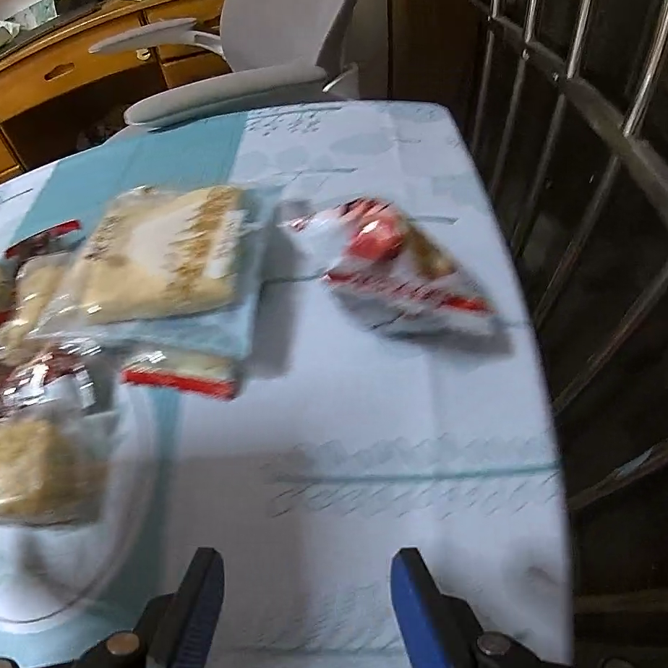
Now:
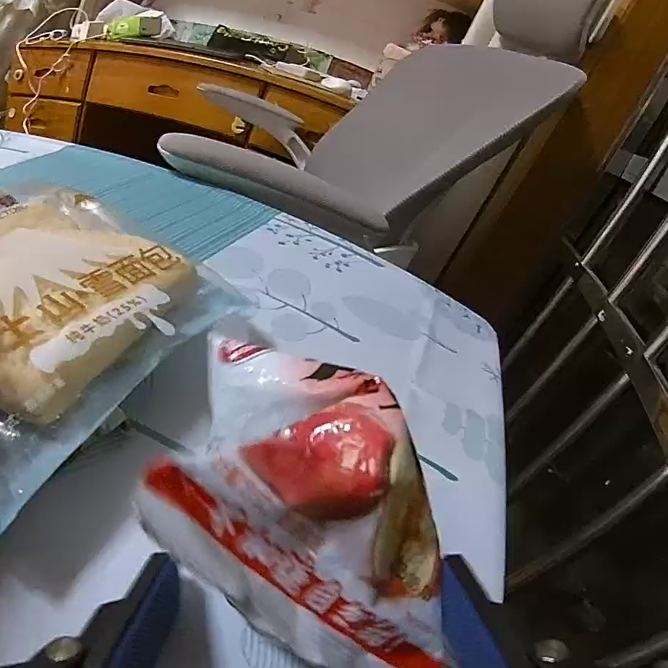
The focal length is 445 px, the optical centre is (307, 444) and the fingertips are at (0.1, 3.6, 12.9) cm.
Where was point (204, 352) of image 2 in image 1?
[274, 226]
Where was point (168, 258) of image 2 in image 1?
[225, 191]
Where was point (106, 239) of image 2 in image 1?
[185, 203]
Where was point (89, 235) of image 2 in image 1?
[173, 207]
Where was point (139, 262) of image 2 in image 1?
[213, 202]
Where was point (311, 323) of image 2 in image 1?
[321, 175]
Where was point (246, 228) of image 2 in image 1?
[235, 138]
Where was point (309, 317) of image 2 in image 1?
[317, 172]
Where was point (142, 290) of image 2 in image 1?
[230, 215]
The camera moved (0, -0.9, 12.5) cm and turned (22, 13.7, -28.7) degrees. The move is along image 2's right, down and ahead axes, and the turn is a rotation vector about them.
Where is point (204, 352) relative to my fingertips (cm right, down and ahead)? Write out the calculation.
Match in image 1: (274, 226)
Lens distortion: too large to triangulate
Depth ≈ 18.8 cm
Right of the camera ≈ -4.5 cm
Down from the camera ≈ -4.0 cm
Offset = (right, down, depth) - fingertips = (-4.5, -4.0, 18.8) - (0.1, 3.6, 12.9) = (-4.6, -7.6, 5.9) cm
Between the fingers? no
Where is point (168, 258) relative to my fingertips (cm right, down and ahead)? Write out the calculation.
Match in image 1: (225, 191)
Lens distortion: too large to triangulate
Depth ≈ 16.6 cm
Right of the camera ≈ -5.7 cm
Down from the camera ≈ -7.7 cm
Offset = (right, down, depth) - fingertips = (-5.7, -7.7, 16.6) - (0.1, 3.6, 12.9) = (-5.8, -11.3, 3.7) cm
Between the fingers? no
